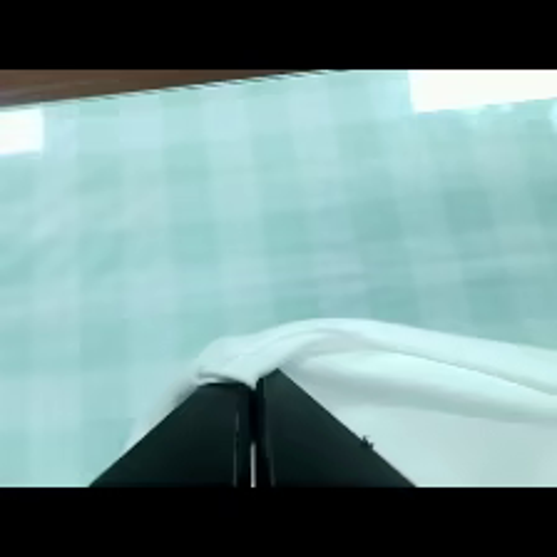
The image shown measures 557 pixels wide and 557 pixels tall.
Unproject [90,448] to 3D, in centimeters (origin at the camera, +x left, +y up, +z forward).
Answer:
(12.7, -12.1, 44.8)

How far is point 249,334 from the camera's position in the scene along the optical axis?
47.4cm

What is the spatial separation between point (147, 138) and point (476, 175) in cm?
28.9

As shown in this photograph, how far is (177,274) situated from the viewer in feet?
1.61

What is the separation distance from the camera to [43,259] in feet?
1.63

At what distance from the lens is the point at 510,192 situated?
509 millimetres

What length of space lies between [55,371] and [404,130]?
1.169 feet

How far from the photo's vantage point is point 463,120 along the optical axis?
20.68 inches

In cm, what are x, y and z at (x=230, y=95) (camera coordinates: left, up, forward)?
(2.7, 17.5, 54.1)

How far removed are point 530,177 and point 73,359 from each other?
0.41 metres

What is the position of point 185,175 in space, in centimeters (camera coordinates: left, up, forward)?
(6.5, 9.8, 51.8)

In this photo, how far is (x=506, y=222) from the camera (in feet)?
1.64

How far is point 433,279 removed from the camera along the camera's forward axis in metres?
0.49

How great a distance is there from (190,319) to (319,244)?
4.87 inches

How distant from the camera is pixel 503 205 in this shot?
50.5 centimetres

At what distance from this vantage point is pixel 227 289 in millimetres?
489

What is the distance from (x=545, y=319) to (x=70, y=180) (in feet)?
1.35

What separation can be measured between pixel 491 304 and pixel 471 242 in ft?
0.18
